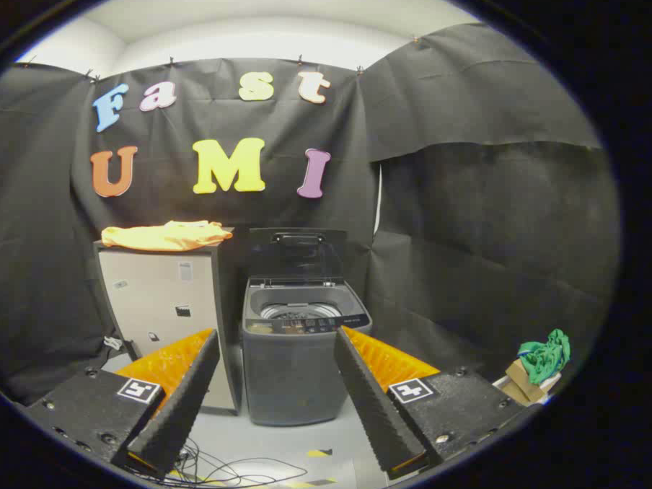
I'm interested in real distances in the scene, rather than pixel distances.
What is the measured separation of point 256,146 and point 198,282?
0.76 meters

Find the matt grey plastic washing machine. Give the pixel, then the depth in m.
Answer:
(292,368), 0.566 m

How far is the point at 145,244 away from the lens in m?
0.41

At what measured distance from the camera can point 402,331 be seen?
3.345ft

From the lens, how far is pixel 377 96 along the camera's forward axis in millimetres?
904

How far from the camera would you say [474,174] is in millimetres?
603

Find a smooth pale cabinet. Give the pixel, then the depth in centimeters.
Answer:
(159,296), 45.3 centimeters

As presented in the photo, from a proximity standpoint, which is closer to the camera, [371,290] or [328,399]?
[328,399]

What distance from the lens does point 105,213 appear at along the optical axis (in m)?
0.75

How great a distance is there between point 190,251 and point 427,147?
858mm

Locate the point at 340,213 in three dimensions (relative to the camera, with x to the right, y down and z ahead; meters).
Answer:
(0.076, -0.173, 1.161)

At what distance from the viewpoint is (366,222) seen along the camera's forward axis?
1202 mm

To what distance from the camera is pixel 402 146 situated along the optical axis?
0.85 metres

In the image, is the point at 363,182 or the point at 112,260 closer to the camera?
the point at 112,260

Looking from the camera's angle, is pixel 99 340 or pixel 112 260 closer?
pixel 112 260

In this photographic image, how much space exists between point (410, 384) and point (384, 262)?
1.12 meters

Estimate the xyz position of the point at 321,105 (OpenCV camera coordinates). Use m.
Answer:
(0.014, -0.788, 0.987)

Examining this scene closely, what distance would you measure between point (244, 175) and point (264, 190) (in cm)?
11.7

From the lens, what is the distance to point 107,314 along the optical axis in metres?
0.86
